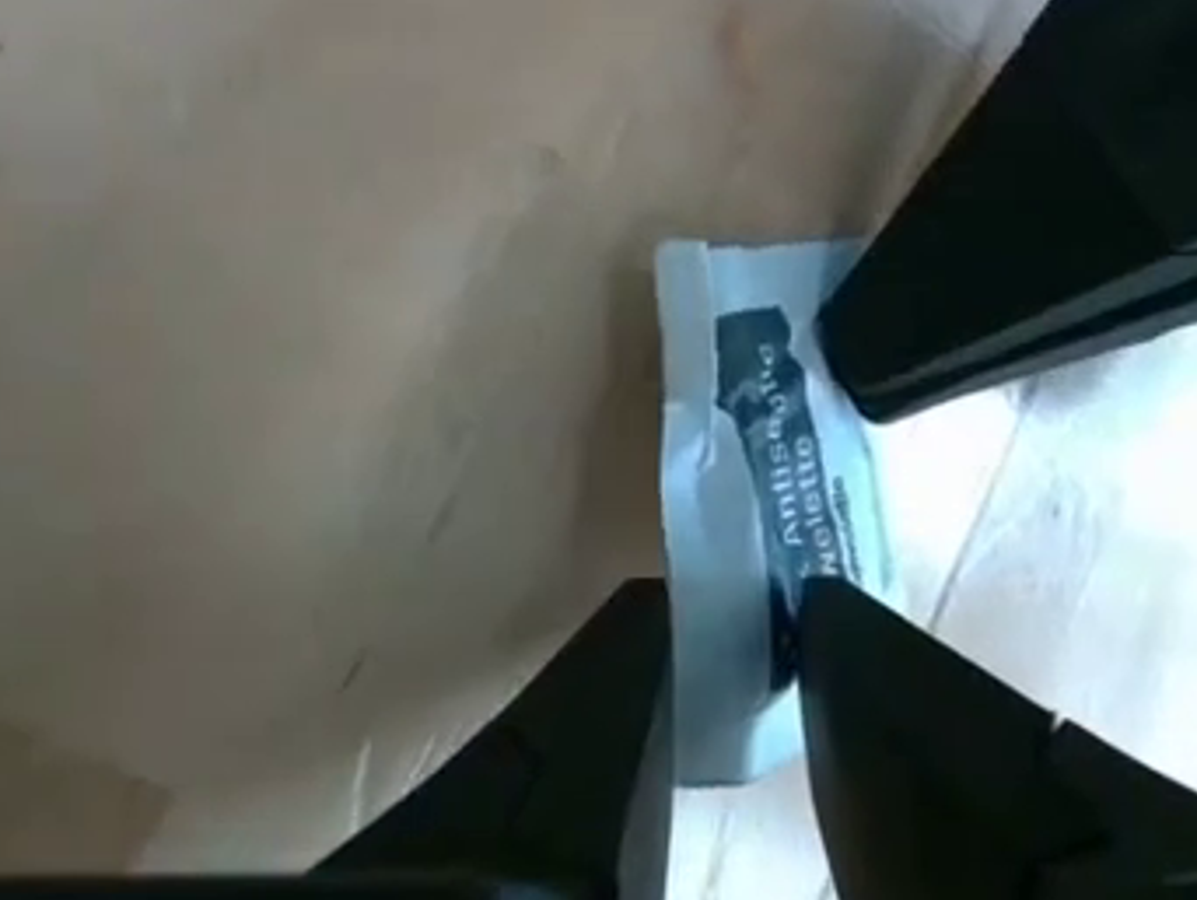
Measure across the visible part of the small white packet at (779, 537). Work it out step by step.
True size ≈ 5.3 cm
Edge pixels: (764, 245), (791, 759)
Size in pixels = sqrt((791 - 764)^2 + (759 - 245)^2) = 515 px
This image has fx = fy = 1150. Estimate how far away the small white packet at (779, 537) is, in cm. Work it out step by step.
Depth = focal length * true size / size in pixels = 1150 * 5.3 / 515 = 11.8 cm
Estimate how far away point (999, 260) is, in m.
0.111
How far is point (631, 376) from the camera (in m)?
0.107
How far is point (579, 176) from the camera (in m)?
0.100
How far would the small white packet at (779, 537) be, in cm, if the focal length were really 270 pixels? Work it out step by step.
Depth = focal length * true size / size in pixels = 270 * 5.3 / 515 = 2.8 cm
